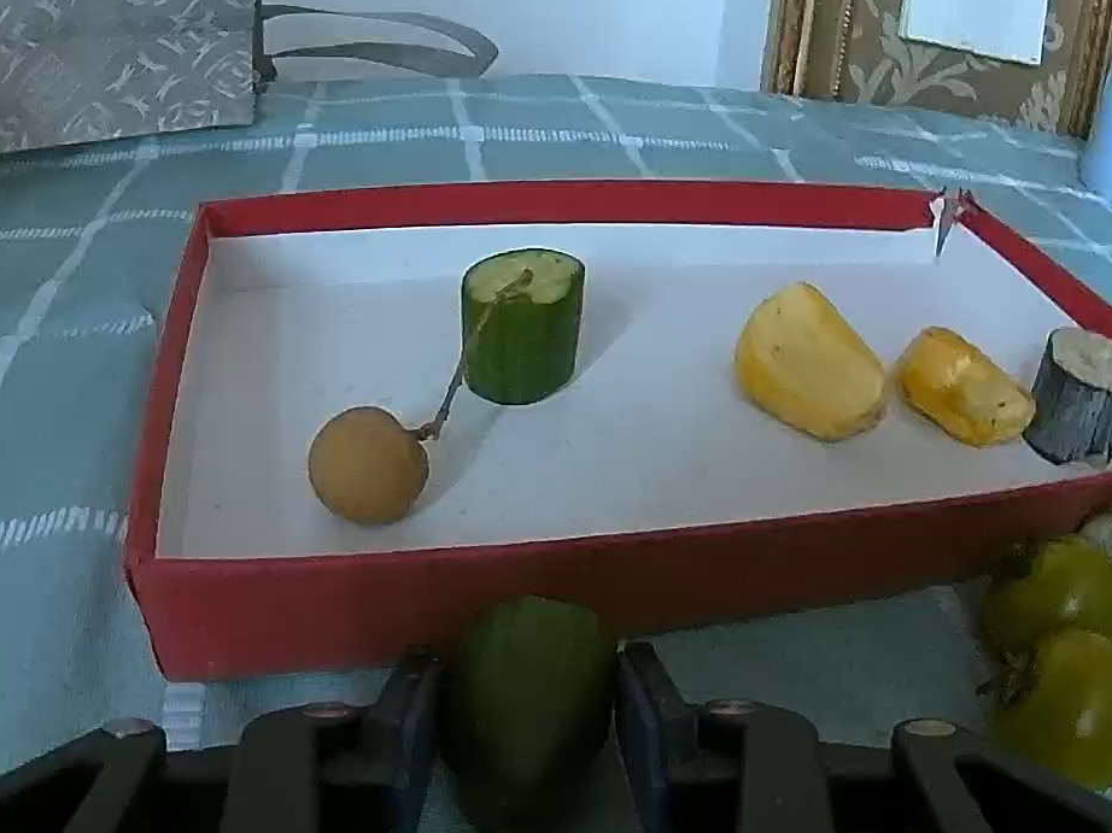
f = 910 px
Which has the larger depth value, the brown round fruit or the upright green cucumber chunk? upright green cucumber chunk
gripper aperture needed for the brown round fruit? Report lengths in cm. Number only. 2.8
Tell me the distance between the camera and the red tray. Report lengths in cm. Number only. 18.5
Width across the upright green cucumber chunk, please. Report lengths in cm. Number only. 3.2
